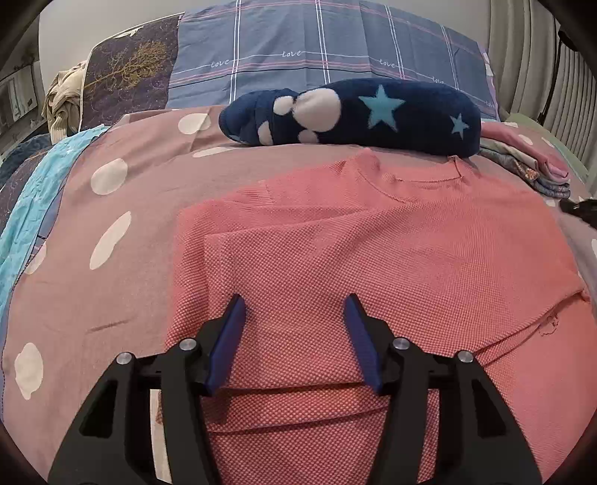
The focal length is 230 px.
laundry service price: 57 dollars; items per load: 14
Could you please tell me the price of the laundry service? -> The laundry service price is 57 dollars.
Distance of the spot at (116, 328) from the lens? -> 4.2 inches
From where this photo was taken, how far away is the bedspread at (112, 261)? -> 5.8 inches
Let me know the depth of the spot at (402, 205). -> 6.4 inches
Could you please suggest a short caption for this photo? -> Folding a pink top on a bed
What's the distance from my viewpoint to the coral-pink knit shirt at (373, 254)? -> 5.2 inches
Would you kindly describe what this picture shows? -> A gripper's two fingers are over a partly folded coral-pink knit top on a polka-dot bedspread, with a rolled navy star-patterned fabric and a stack of folded cloth behind it.
